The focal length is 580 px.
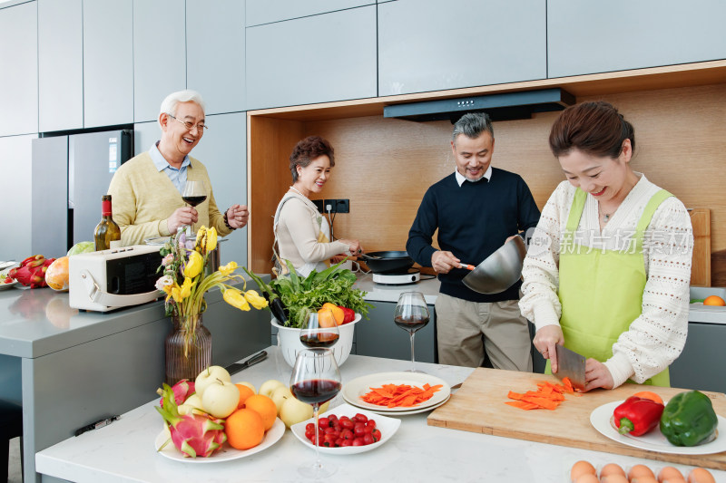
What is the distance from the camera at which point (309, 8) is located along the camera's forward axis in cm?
301

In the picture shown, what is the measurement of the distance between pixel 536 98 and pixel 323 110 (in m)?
1.12

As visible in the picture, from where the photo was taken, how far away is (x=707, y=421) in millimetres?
1022

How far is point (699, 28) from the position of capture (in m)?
2.22

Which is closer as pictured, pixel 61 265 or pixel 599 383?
pixel 599 383

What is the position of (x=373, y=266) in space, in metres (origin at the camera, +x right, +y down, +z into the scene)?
(0.05, 0.13, 2.91)

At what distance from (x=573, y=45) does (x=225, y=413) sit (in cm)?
211

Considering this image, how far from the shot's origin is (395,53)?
9.23ft

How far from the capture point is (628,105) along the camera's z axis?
9.00ft

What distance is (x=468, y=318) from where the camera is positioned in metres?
2.37

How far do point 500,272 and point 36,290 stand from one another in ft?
4.86

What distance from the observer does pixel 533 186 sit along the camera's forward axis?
2.98 m

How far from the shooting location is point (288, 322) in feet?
4.85

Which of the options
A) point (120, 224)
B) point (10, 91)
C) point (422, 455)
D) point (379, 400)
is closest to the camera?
point (422, 455)

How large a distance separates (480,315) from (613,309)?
902mm

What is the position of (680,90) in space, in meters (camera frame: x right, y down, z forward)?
(1.44, -0.69, 2.64)

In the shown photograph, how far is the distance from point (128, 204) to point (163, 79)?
1.56 meters

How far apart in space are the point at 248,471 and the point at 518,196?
5.69 feet

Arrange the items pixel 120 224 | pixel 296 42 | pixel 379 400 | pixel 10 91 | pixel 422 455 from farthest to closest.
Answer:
1. pixel 10 91
2. pixel 296 42
3. pixel 120 224
4. pixel 379 400
5. pixel 422 455

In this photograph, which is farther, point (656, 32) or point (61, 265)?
point (656, 32)

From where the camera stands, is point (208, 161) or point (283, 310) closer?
point (283, 310)

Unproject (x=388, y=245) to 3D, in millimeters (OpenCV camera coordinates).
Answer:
(152, 21, 3398)

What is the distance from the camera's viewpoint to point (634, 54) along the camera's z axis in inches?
91.5
